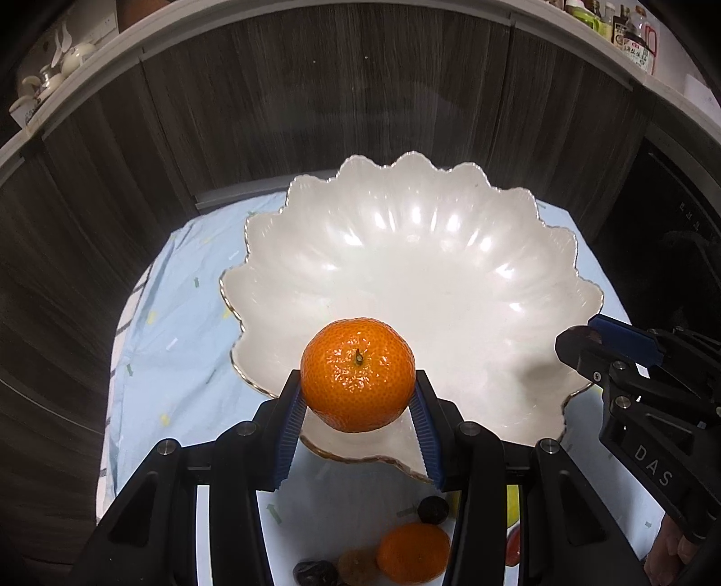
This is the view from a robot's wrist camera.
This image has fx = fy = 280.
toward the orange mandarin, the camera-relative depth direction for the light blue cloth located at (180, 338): closer
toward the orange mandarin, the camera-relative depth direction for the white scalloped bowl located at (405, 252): closer
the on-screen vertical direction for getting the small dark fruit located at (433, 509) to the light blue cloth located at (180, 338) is up
